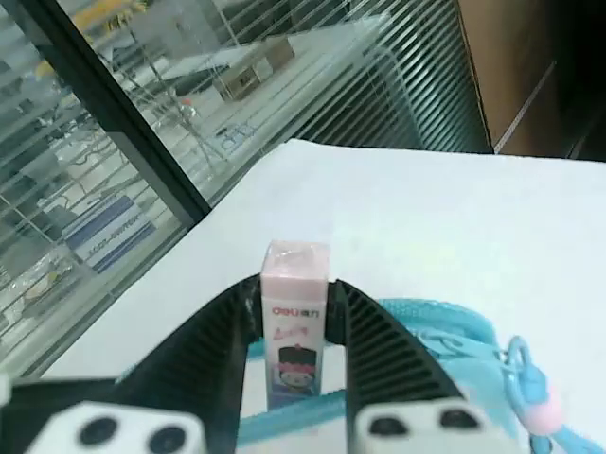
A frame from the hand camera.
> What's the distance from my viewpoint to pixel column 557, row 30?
43 in
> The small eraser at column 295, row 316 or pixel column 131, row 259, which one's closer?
the small eraser at column 295, row 316
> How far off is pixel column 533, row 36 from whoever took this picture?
41 in
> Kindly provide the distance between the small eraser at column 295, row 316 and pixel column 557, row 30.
50 in
